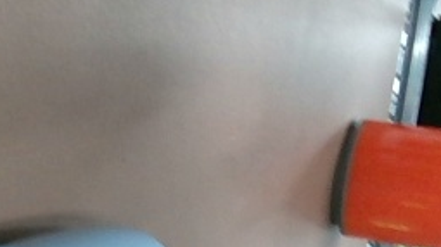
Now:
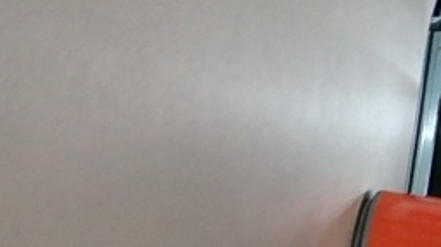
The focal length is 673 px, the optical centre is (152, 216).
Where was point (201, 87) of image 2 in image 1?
[199, 54]
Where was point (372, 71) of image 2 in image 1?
[358, 8]
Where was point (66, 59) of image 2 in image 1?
[96, 53]
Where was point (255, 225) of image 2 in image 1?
[246, 162]
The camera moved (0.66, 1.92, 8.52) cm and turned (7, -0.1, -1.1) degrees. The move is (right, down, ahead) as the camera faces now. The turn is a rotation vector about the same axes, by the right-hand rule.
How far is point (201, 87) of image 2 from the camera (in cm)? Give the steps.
In image 1: (199, 54)
Lens distortion: small
Corrected for the turn = (199, 54) rotated by (-7, 0.1, 1.1) degrees = (201, 140)
Shift in y = 140 - 87 = 53 px
Pixels from centre = 140 - 216 = -76 px
Depth = (focal length * move down - pixels from centre * move ahead) / shift = (673 * 1.92 - (-76) * 8.52) / 53 = (1292.16 - (-647.52)) / 53 = 1939.68 / 53 = 36.6 cm
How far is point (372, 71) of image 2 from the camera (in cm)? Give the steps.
In image 1: (358, 8)
Lens distortion: small
Corrected for the turn = (358, 8) rotated by (-7, 0.1, 1.1) degrees = (356, 99)
Shift in y = 99 - 71 = 28 px
Pixels from centre = 99 - 216 = -117 px
Depth = (focal length * move down - pixels from centre * move ahead) / shift = (673 * 1.92 - (-117) * 8.52) / 28 = (1292.16 - (-996.84)) / 28 = 2289 / 28 = 81.8 cm
